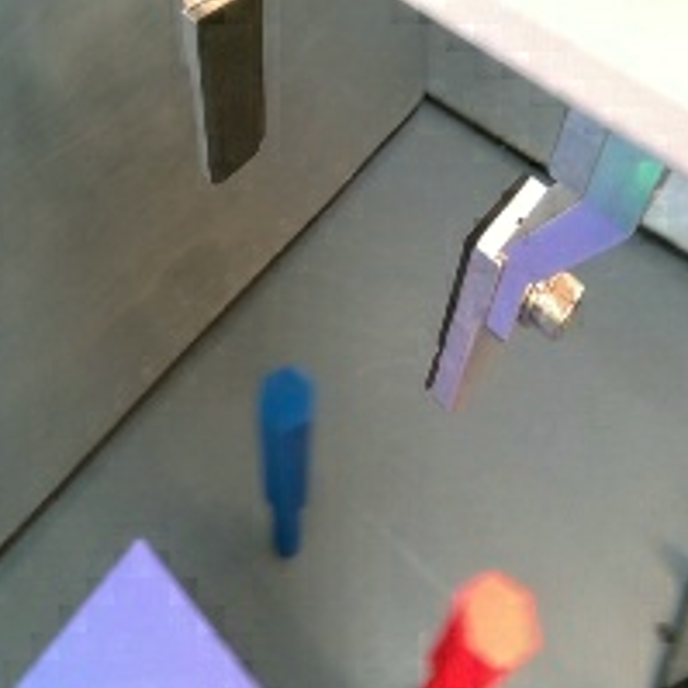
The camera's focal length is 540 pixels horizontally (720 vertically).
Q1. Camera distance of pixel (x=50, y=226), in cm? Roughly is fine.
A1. 27 cm

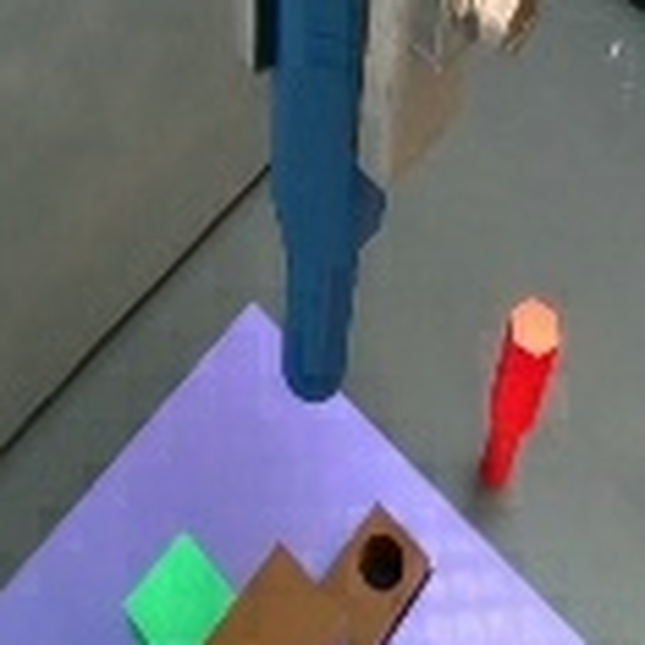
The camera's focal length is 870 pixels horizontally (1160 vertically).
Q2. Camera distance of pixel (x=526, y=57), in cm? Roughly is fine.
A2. 60 cm

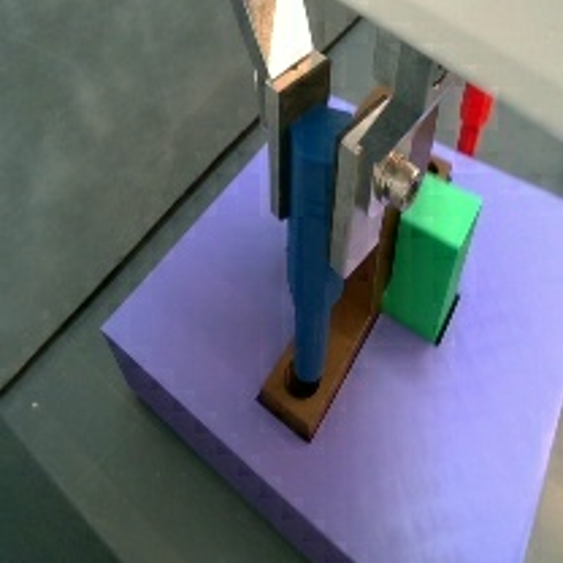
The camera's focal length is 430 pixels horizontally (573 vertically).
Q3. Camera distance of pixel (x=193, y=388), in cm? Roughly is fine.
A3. 23 cm

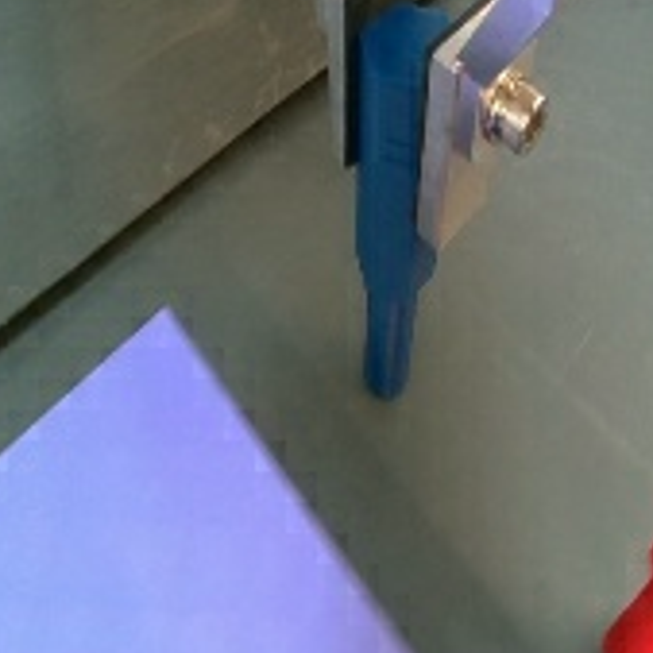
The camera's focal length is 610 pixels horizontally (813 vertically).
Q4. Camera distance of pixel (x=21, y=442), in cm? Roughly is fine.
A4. 14 cm

